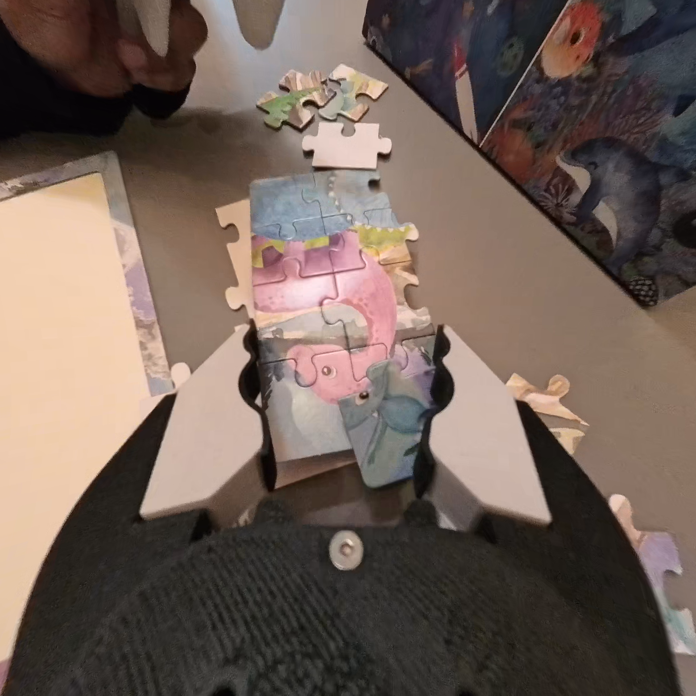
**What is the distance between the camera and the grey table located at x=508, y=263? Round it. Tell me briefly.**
19 cm.

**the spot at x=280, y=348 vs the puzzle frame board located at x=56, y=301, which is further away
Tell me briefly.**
Probably the puzzle frame board located at x=56, y=301.

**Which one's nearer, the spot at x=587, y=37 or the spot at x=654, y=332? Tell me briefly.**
The spot at x=587, y=37 is nearer.

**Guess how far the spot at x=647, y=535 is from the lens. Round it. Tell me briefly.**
Looks like 14 cm.

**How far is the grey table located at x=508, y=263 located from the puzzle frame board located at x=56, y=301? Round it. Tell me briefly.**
Somewhere around 29 cm.

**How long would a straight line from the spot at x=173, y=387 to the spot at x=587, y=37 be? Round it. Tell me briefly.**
29 cm or so.

